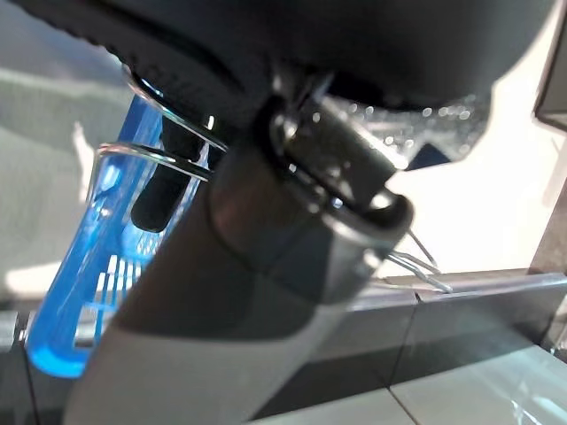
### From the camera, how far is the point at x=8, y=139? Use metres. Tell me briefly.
Estimated at 0.414 metres.

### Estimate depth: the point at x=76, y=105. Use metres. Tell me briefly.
I'd say 0.434 metres.

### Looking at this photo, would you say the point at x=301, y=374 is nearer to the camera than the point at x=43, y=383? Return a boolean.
false

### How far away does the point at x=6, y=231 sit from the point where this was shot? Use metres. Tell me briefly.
Roughly 0.449 metres from the viewpoint.

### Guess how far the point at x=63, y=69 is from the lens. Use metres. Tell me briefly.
Its depth is about 0.414 metres.

